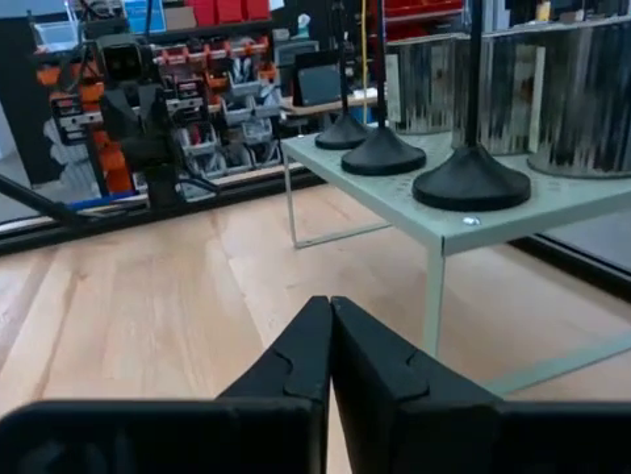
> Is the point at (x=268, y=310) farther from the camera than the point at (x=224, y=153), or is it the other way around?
the point at (x=224, y=153)
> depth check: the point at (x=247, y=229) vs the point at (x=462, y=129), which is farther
the point at (x=247, y=229)
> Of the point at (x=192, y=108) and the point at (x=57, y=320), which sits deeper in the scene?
the point at (x=192, y=108)
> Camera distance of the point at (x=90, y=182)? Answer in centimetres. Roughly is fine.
263 cm
